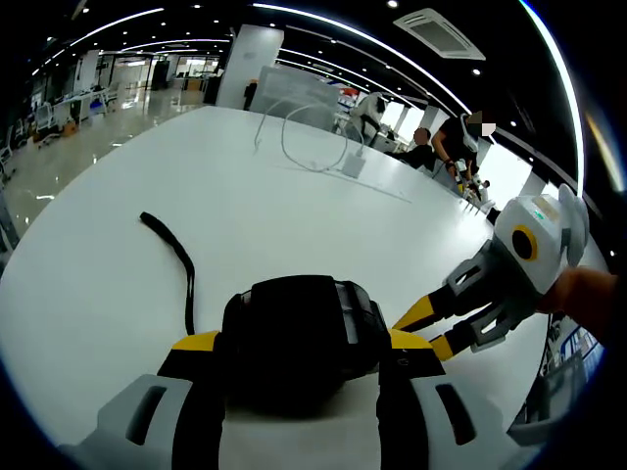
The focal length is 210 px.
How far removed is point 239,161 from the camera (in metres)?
0.358

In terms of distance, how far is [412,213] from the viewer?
467 millimetres

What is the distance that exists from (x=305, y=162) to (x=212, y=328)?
1.373ft

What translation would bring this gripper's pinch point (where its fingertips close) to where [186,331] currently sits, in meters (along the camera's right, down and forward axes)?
(-0.089, 0.007, 0.001)

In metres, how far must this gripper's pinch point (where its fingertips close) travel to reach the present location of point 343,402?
0.068

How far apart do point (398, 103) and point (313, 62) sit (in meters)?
2.809

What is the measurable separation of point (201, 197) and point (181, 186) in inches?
1.69

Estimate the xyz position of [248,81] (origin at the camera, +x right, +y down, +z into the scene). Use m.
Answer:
(-1.363, -3.547, 3.543)

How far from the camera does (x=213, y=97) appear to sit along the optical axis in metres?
3.765

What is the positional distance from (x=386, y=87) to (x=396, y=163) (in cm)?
576.6

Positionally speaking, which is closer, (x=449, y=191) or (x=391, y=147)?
(x=449, y=191)

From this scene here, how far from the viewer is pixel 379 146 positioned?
8.515 ft

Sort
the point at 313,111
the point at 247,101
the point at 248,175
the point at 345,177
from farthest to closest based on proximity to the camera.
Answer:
the point at 247,101
the point at 313,111
the point at 345,177
the point at 248,175

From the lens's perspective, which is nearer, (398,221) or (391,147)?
(398,221)

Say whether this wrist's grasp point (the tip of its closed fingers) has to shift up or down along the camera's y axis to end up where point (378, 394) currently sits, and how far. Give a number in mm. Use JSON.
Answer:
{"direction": "down", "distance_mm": 70}

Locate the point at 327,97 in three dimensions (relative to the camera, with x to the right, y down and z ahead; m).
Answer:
(0.111, -0.830, 1.009)

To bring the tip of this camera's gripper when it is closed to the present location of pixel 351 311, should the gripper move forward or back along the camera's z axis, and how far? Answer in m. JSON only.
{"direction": "back", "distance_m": 0.029}

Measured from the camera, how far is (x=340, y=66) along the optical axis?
4289 mm

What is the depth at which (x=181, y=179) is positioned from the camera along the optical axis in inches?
10.14

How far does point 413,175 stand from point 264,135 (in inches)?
30.02

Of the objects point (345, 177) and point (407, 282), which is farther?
point (345, 177)

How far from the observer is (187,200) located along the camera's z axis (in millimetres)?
228

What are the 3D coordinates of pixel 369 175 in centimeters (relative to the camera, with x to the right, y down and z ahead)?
(17.9, -18.5, 57.1)

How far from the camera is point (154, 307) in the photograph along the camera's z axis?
4.77 inches

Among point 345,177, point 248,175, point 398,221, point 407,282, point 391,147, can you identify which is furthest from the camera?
point 391,147

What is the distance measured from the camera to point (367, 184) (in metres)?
0.495

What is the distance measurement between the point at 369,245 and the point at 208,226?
0.214 m
